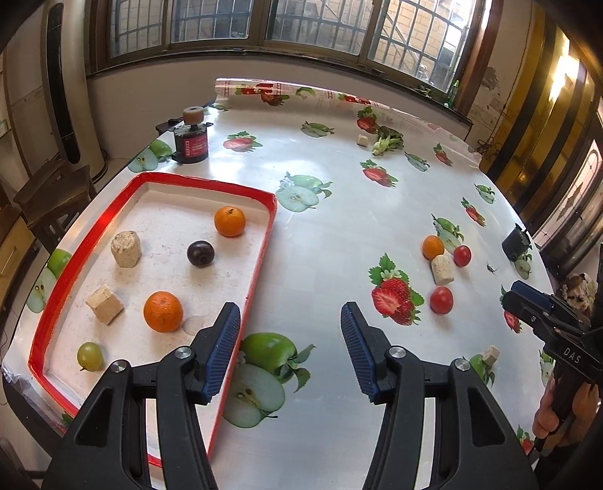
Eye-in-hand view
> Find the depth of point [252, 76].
107.1 cm
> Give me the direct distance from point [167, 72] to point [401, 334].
172.9 cm
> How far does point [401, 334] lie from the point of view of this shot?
21.7 cm
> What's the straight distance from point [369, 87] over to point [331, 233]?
121.9 cm
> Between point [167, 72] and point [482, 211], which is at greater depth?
point [167, 72]
